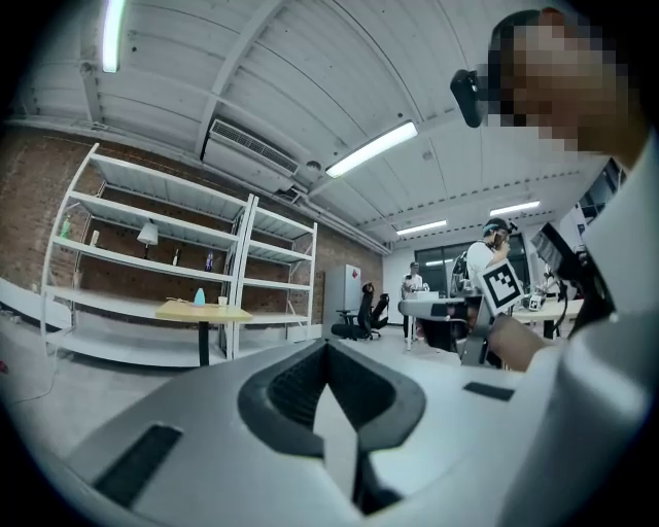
So how far away from us is the container at 200,299 in this picture? (Unit: m)
Answer: approx. 0.94 metres
Which one is closer to the lens, the surface at 209,299 or the cup at 221,303, in this image?
Answer: the cup at 221,303
Quick one: depth of the surface at 338,308? (Unit: m)
Answer: approx. 2.72 metres
Note to self: check how much farther the surface at 292,199 is from the camera than the surface at 187,259. (Unit: m)
Answer: approx. 1.04 metres
